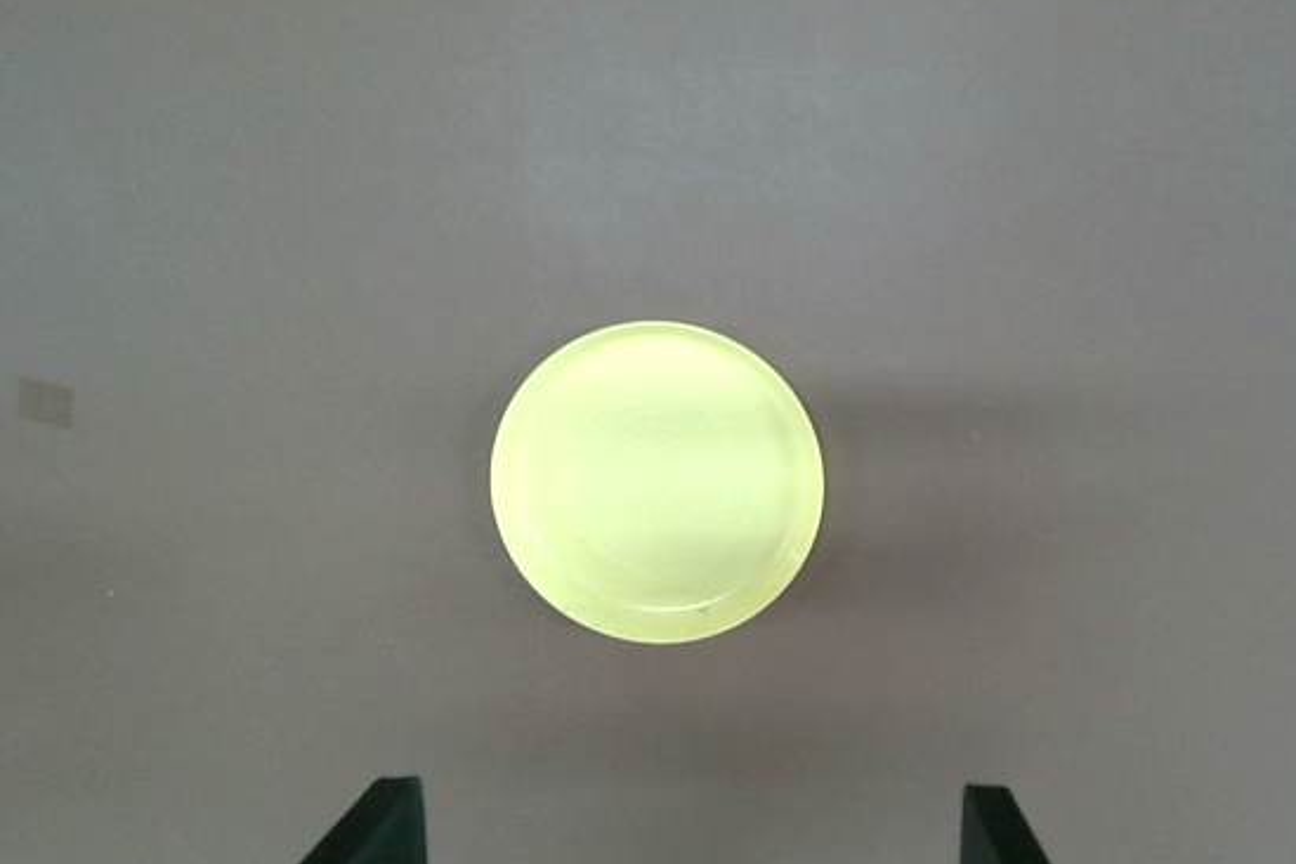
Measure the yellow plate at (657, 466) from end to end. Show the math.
Actual size ≈ 18.5 cm
Edge pixels: (492, 481), (822, 481)
Size in the image = 822 − 492 = 330 px
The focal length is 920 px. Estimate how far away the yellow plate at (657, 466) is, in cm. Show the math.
Distance = focal length × actual size / size in the image = 920 × 18.5 / 330 = 51.6 cm
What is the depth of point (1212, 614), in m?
0.547
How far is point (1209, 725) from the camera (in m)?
0.564
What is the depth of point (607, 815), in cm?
57.8
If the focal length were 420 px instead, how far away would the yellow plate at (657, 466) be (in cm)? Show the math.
Distance = focal length × actual size / size in the image = 420 × 18.5 / 330 = 23.5 cm
